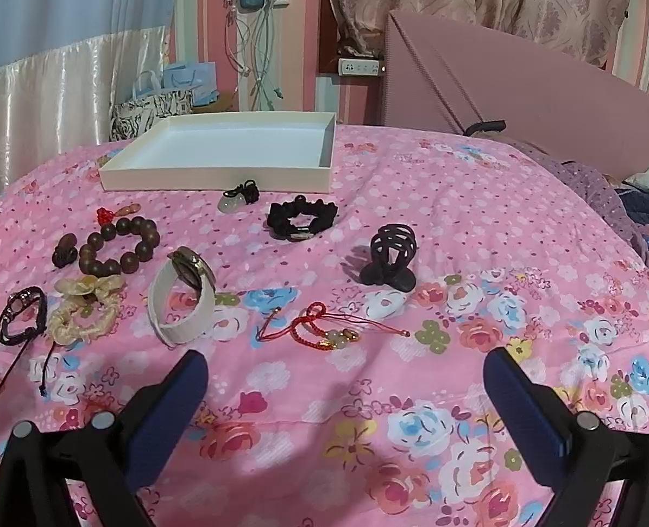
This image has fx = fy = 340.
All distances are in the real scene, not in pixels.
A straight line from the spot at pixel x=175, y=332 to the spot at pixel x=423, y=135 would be 53 cm long.
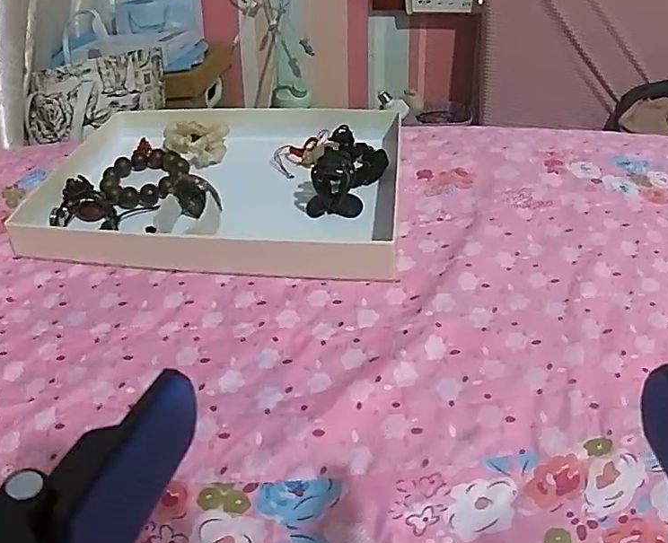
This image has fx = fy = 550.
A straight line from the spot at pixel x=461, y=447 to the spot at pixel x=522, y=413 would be 4 cm long.
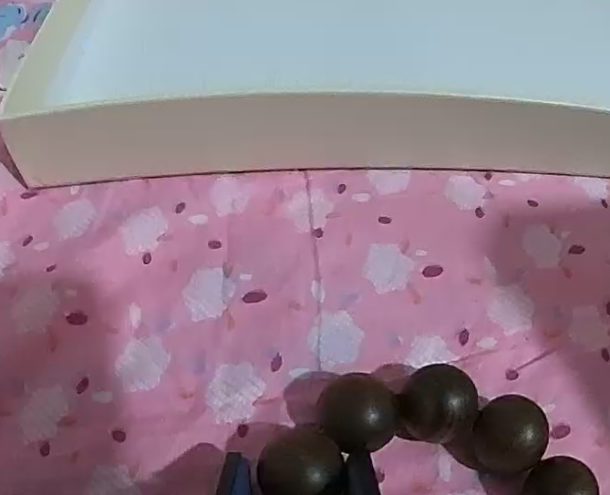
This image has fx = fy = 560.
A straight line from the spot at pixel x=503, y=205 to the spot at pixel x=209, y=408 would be 11 cm long.
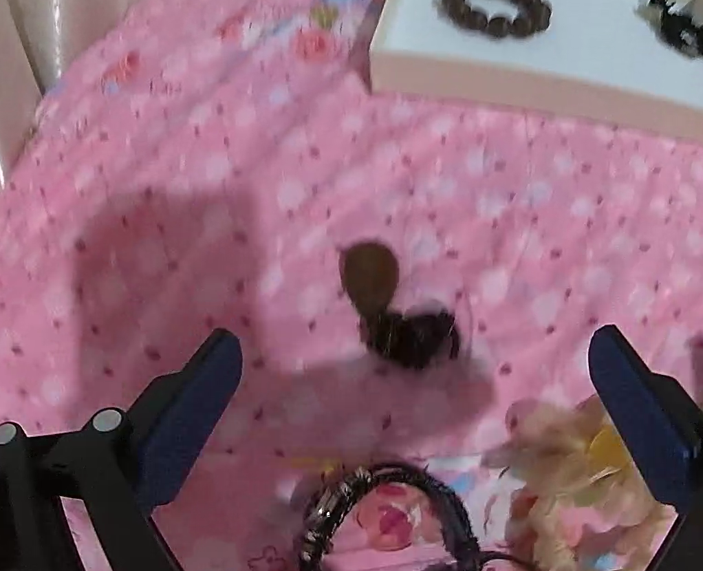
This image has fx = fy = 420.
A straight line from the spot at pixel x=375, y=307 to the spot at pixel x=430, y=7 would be 26 cm long.
